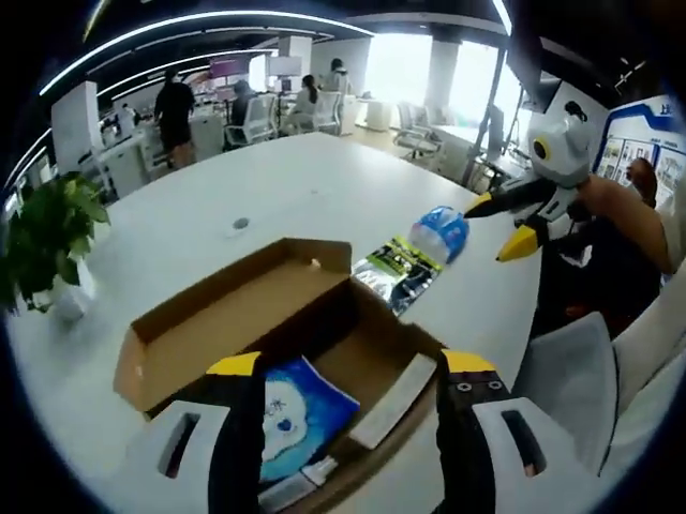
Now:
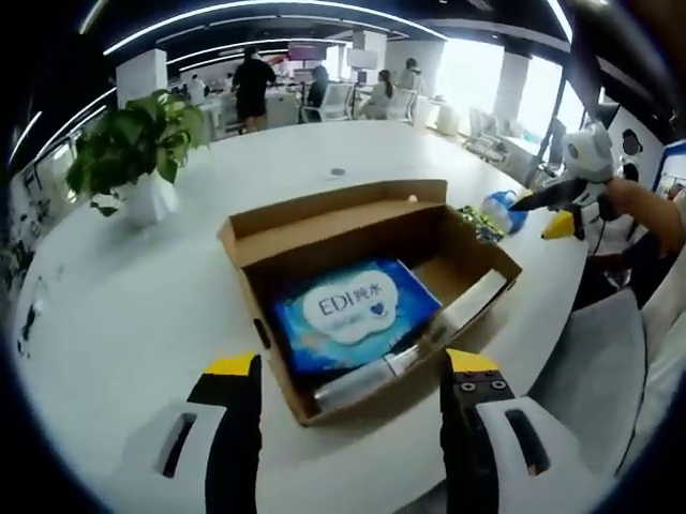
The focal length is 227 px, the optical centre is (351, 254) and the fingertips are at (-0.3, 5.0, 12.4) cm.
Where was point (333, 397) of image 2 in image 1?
[265, 505]
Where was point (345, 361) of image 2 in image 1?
[267, 475]
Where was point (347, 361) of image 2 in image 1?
[269, 475]
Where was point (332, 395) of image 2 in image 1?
[264, 504]
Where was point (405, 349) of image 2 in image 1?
[323, 458]
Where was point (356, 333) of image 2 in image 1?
[269, 451]
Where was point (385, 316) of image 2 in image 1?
[294, 431]
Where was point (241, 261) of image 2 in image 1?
[145, 401]
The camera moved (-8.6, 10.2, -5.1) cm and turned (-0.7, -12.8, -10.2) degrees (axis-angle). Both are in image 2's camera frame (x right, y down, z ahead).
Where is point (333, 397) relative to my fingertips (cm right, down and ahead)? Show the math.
Same point in image 1: (265, 505)
Lens distortion: too large to triangulate
Depth by eye ~ 17.5 cm
Right of the camera ~ -1.6 cm
Down from the camera ~ 12.9 cm
Offset = (right, down, depth) - fingertips = (-1.6, 12.9, 17.5) - (-0.3, 5.0, 12.4) = (-1.3, 7.9, 5.1) cm
If I closed now, would that point be between the fingertips? no
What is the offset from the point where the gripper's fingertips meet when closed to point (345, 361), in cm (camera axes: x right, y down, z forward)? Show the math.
Same point in image 1: (267, 475)
Lens distortion: too large to triangulate
Depth by eye ~ 20.5 cm
Right of the camera ~ -0.5 cm
Down from the camera ~ 10.5 cm
Offset = (right, down, depth) - fingertips = (-0.5, 10.5, 20.5) - (-0.3, 5.0, 12.4) = (-0.2, 5.5, 8.1) cm
If I closed now, would that point be between the fingertips? no
